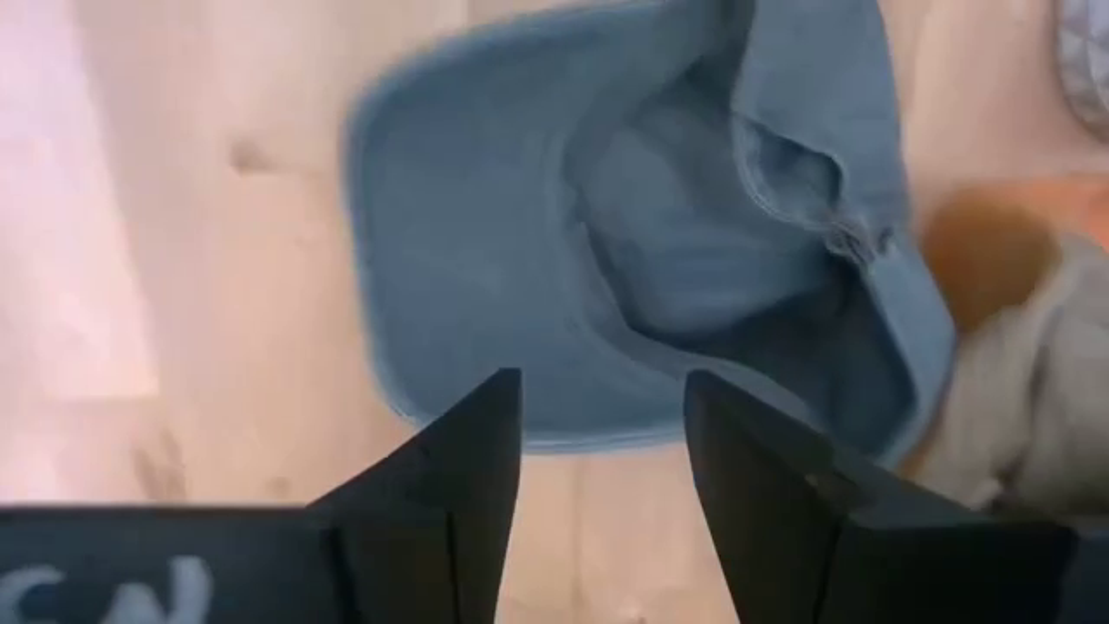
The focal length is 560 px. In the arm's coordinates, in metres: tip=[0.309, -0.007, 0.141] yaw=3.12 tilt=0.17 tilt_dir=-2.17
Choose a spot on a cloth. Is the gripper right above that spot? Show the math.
Cloth: pixel (1018, 451)
Where the gripper would land: (550, 287)
Gap right in the picture ~ 0.161 m
Gap up in the picture ~ -0.050 m
Picture right, in the arm's axes = (cos(yaw), sin(yaw)) = (cos(3.12), sin(3.12)) = (-1.000, 0.022)
Picture up, in the arm's axes = (-sin(yaw), cos(yaw)) = (-0.022, -1.000)
Move = gap right * picture right + gap up * picture up = 0.161 * (-1.000, 0.022) + (-0.050) * (-0.022, -1.000) = (-0.160, 0.054) m
Goal = tip + move = (0.309, -0.007) + (-0.160, 0.054) = (0.149, 0.047) m
Length of the move = sqrt((-0.160)**2 + 0.054**2) = 0.169 m
Lined up (within 0.02 m)? 0.169 >= 0.02, so no
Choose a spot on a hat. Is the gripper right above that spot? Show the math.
Hat: pixel (629, 198)
Where the gripper would land: (550, 287)
Gap right in the picture ~ 0.034 m
Gap up in the picture ~ 0.036 m
Picture right, in the arm's axes = (cos(yaw), sin(yaw)) = (cos(3.12), sin(3.12)) = (-1.000, 0.022)
Picture up, in the arm's axes = (-sin(yaw), cos(yaw)) = (-0.022, -1.000)
Move = gap right * picture right + gap up * picture up = 0.034 * (-1.000, 0.022) + 0.036 * (-0.022, -1.000) = (-0.035, -0.035) m
Goal = tip + move = (0.309, -0.007) + (-0.035, -0.035) = (0.274, -0.042) m
Length of the move = sqrt((-0.035)**2 + (-0.035)**2) = 0.049 m
Lined up (within 0.02 m)? 0.049 >= 0.02, so no
